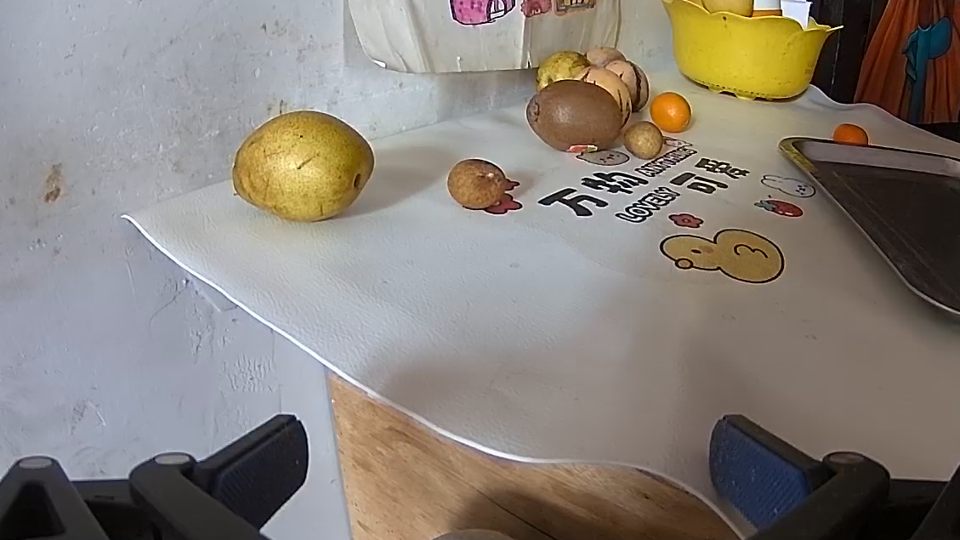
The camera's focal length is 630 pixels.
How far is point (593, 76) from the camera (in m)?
0.464
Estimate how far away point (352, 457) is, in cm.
48.2
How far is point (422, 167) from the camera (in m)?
0.382
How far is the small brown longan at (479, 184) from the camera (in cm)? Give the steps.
Actual size ≈ 3.1 cm
Endpoints: (446, 184), (507, 184)
Apparent size = 507 − 446 = 61 px
Distance = focal length × actual size ÷ apparent size = 630 × 3.1 ÷ 61 = 32.0 cm
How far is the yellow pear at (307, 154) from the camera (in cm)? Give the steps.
Actual size ≈ 5.4 cm
Endpoints: (275, 215), (330, 114)
Apparent size = √((330 − 275)² + (215 − 114)²) = 115 px
Distance = focal length × actual size ÷ apparent size = 630 × 5.4 ÷ 115 = 29.6 cm
